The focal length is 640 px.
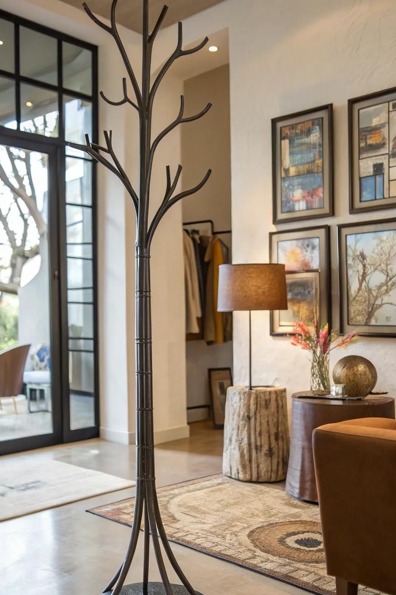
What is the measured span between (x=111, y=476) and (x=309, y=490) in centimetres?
131

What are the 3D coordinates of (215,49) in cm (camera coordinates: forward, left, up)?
(500, -14, 193)

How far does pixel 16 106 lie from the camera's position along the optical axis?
15.8 ft

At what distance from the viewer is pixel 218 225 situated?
6.33 metres

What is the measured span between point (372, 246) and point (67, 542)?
2.36 metres

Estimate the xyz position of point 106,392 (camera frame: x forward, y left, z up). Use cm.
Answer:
(529, 76, -79)

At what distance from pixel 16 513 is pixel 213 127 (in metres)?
4.39

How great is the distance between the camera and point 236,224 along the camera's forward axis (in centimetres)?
459

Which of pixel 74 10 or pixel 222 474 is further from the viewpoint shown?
pixel 74 10

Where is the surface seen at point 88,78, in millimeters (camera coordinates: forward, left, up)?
(5337, 910, 1818)

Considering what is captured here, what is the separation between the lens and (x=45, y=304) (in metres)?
5.03

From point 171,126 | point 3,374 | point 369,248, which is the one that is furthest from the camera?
point 3,374

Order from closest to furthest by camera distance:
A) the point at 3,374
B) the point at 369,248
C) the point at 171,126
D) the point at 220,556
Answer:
the point at 171,126, the point at 220,556, the point at 369,248, the point at 3,374

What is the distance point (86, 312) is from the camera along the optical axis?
17.4 ft

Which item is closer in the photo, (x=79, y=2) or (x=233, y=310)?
(x=233, y=310)

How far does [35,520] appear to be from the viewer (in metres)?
3.18

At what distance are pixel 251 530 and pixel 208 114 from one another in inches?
184

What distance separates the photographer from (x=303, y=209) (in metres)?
4.17

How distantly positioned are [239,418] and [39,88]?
2.98m

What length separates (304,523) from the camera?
9.98 feet

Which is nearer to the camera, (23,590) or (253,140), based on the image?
(23,590)

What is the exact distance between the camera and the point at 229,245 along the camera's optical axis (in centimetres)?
623

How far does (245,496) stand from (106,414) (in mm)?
2041
